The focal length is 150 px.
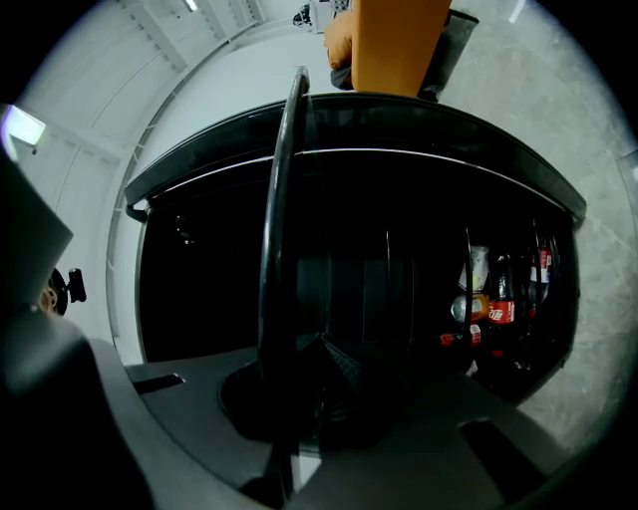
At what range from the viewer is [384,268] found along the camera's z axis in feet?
1.302

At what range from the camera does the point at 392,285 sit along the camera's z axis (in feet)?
1.275

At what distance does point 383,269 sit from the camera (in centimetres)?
39.7

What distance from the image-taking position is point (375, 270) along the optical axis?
40.1 cm

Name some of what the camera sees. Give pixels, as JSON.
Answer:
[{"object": "shelf", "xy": [281, 220]}]

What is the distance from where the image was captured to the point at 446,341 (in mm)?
244

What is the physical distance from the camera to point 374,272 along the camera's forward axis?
40.1cm

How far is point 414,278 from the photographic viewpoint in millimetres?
377
